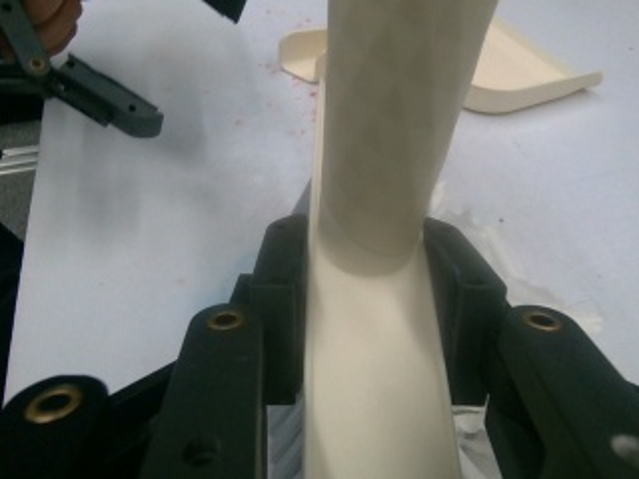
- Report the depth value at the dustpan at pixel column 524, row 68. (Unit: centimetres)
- Around 29.6 centimetres.
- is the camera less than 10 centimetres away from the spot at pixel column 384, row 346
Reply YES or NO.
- YES
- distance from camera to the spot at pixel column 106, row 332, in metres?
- The camera is 0.173 metres from the spot at pixel column 106, row 332.
